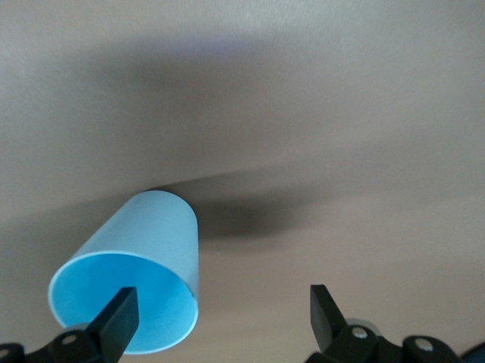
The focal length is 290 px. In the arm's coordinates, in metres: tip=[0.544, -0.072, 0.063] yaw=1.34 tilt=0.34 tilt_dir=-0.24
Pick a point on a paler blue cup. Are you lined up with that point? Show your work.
Paler blue cup: pixel (145, 247)
Spot straight below the gripper: (229, 220)
Error right in the image ~ -0.039 m
Error up in the image ~ 0.031 m (measured in the arm's xy plane; from this camera angle, the point appears below the landing spot)
Image right, in the arm's axes = (cos(yaw), sin(yaw)) = (cos(1.34), sin(1.34)) = (0.229, 0.973)
Image up, in the arm's axes = (-sin(yaw), cos(yaw)) = (-0.973, 0.229)
Move = error right * image right + error up * image up = -0.039 * (0.229, 0.973) + 0.031 * (-0.973, 0.229) = (-0.039, -0.031) m
Target = tip + move = (0.544, -0.072) + (-0.039, -0.031) = (0.505, -0.103) m
Distance to move = sqrt((-0.039)**2 + (-0.031)**2) = 0.050 m
Lined up (within 0.02 m)? 0.050 >= 0.02, so no
